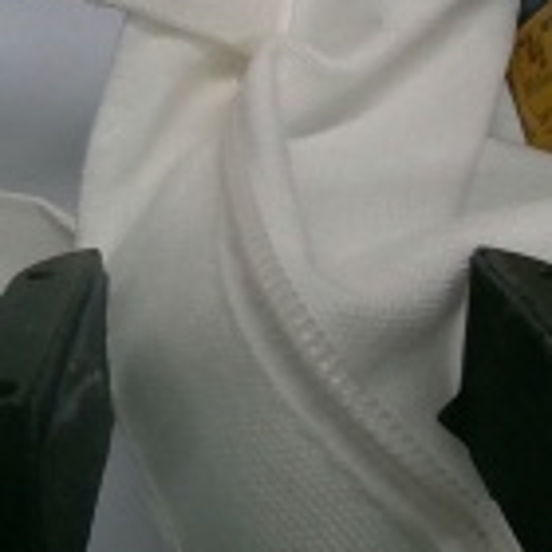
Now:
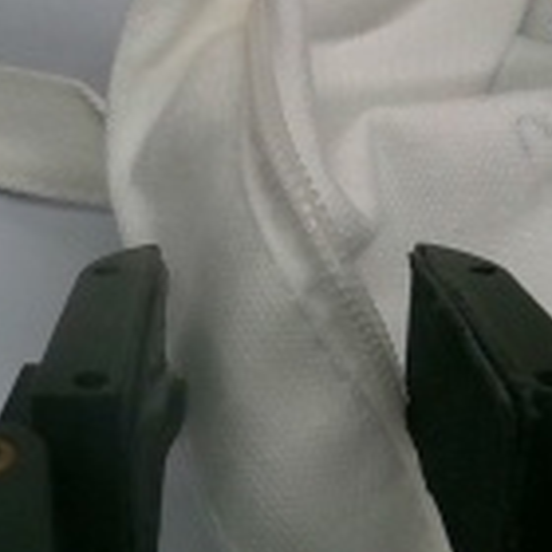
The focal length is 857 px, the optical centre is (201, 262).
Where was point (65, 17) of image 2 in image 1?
[19, 116]
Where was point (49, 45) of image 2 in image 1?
[5, 147]
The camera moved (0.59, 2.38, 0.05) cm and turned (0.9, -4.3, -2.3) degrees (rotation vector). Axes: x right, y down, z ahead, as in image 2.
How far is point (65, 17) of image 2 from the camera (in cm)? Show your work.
Match in image 1: (19, 116)
Lens distortion: small
With the camera's turn undone = (19, 116) rotated by (-0.9, 4.3, 2.3) degrees = (91, 126)
Parallax in y = 126 - 17 = 109 px
Pixels from centre = 126 - 262 = -136 px
Depth = (focal length * move down - pixels from centre * move ahead) / parallax = (857 * 2.38 - (-136) * 0.05) / 109 = (2039.66 - (-6.8)) / 109 = 2046.46 / 109 = 18.8 cm
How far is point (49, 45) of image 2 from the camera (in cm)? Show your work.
Match in image 1: (5, 147)
Lens distortion: small
With the camera's turn undone = (5, 147) rotated by (-0.9, 4.3, 2.3) degrees = (76, 156)
Parallax in y = 156 - 45 = 111 px
Pixels from centre = 156 - 262 = -106 px
Depth = (focal length * move down - pixels from centre * move ahead) / parallax = (857 * 2.38 - (-106) * 0.05) / 111 = (2039.66 - (-5.3)) / 111 = 2044.96 / 111 = 18.4 cm
